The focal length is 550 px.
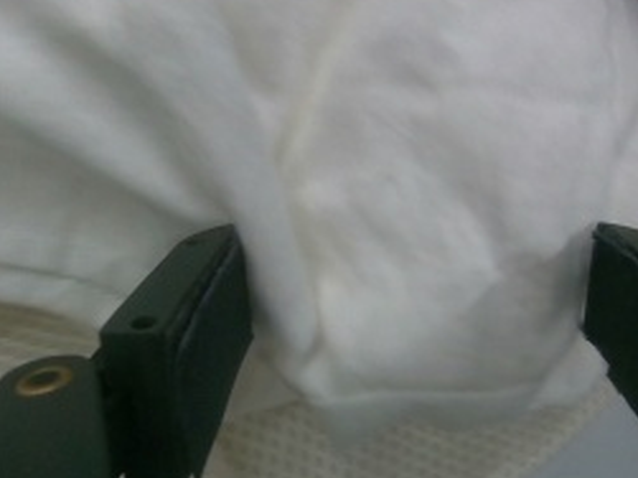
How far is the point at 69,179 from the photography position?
0.361ft

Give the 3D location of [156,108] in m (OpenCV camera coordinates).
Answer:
(-0.028, -0.023, 0.097)

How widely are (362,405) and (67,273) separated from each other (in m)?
0.063

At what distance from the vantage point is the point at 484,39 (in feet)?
0.310

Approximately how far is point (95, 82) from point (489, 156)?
0.226ft

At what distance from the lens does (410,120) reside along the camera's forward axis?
0.308ft

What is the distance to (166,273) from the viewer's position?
0.085 metres

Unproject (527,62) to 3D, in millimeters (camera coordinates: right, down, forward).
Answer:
(38, -32, 96)

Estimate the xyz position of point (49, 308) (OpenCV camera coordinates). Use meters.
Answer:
(-0.052, 0.014, 0.112)

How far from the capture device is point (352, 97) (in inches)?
3.76

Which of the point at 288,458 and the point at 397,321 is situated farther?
the point at 288,458

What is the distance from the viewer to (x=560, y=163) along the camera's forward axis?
9.3cm

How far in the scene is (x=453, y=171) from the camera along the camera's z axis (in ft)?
0.304

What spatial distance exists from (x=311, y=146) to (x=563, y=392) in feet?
0.249

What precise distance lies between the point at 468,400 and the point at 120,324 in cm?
6.2

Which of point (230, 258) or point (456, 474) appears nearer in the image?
point (230, 258)

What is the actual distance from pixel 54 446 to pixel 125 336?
1.5cm

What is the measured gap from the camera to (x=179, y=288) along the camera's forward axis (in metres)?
0.079

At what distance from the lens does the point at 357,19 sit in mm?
95

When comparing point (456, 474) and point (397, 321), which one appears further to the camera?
point (456, 474)
